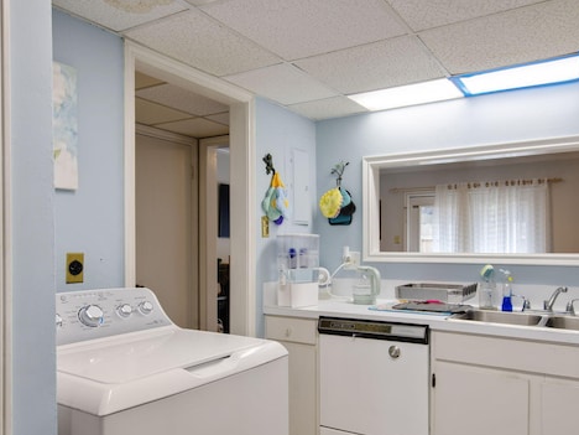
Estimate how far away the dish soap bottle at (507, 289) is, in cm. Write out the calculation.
Edge pixels: (506, 270), (506, 311)
True size ≈ 23.4 cm
Apparent size = 311 - 270 = 41 px
Focal length ≈ 470 px
Depth = focal length · true size / apparent size = 470 · 23.4 / 41 = 268.2 cm
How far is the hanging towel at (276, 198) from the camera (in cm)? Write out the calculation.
Edge pixels: (279, 174), (269, 221)
True size ≈ 30.4 cm
Apparent size = √((279 - 269)² + (221 - 174)²) = 48 px
Depth = focal length · true size / apparent size = 470 · 30.4 / 48 = 297.7 cm
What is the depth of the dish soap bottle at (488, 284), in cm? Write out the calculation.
Edge pixels: (488, 264), (487, 309)
True size ≈ 26.1 cm
Apparent size = √((488 - 487)² + (309 - 264)²) = 45 px
Depth = focal length · true size / apparent size = 470 · 26.1 / 45 = 272.6 cm
